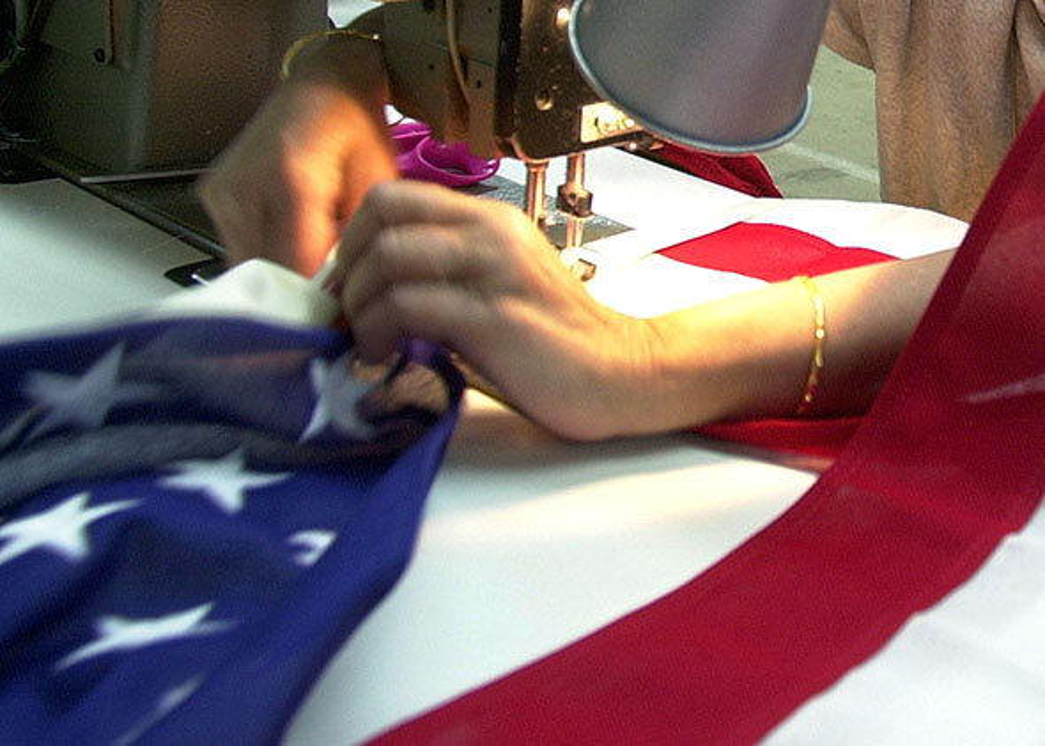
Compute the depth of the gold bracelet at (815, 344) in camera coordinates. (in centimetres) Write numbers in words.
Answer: Eighty-six centimetres
